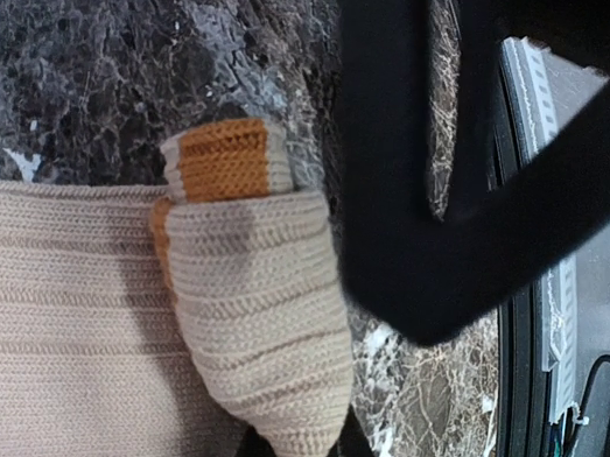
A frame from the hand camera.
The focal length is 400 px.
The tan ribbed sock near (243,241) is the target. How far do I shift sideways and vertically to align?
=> Left by 1.1 centimeters, then up by 5.4 centimeters
